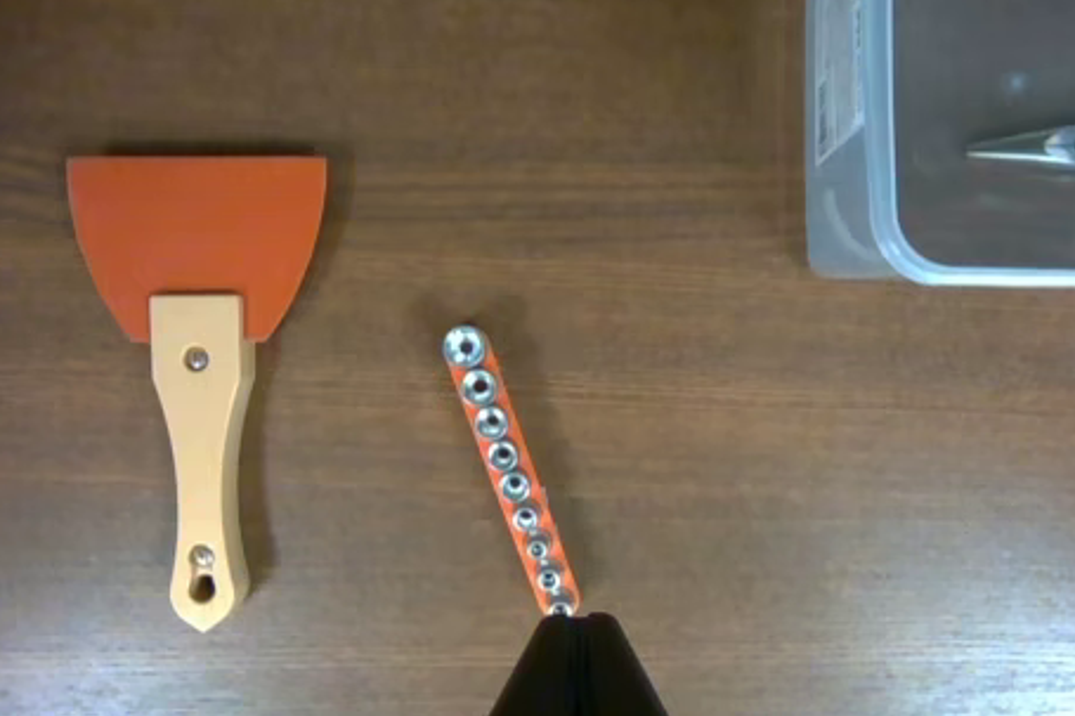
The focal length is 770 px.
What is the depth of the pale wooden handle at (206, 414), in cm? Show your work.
Real span ≈ 12.5 cm
Edges: (200, 296), (217, 622)
Span in the image = √((217 − 200)² + (622 − 296)²) = 326 px
Depth = focal length × real span ÷ span in the image = 770 × 12.5 ÷ 326 = 29.5 cm
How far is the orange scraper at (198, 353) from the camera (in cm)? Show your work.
Real span ≈ 17.9 cm
Edges: (198, 159), (198, 627)
Span in the image = 627 − 159 = 468 px
Depth = focal length × real span ÷ span in the image = 770 × 17.9 ÷ 468 = 29.5 cm
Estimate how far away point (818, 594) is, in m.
0.316
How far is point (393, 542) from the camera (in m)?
0.311
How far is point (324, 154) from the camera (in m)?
0.306
